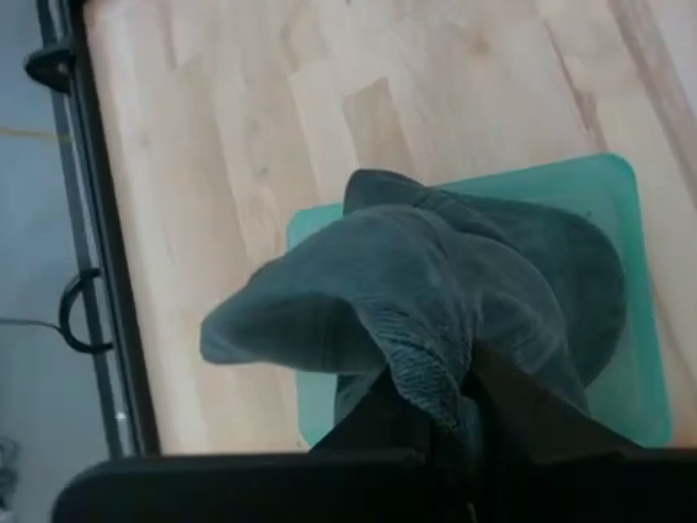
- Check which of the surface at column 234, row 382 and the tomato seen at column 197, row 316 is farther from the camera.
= Not in the image
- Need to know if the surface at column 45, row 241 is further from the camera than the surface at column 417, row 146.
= Yes
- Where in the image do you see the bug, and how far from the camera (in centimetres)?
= No bug in view
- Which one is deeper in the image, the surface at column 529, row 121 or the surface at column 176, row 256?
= surface at column 176, row 256
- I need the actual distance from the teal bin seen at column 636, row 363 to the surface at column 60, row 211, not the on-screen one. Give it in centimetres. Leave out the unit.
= 221.8
